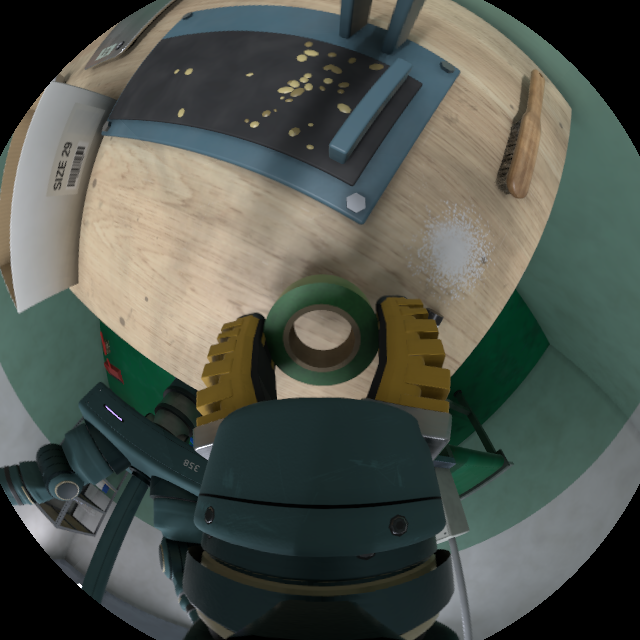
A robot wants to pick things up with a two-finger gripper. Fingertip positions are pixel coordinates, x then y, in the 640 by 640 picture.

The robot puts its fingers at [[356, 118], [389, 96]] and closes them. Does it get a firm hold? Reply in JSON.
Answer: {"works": false, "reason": "too_narrow"}

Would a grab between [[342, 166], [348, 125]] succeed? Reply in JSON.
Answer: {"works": false, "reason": "finger_hits_object"}

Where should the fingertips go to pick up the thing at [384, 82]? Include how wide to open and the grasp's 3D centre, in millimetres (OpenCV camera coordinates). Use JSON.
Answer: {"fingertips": [[347, 98], [393, 122]], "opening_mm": 35, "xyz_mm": [34, -141, 93]}

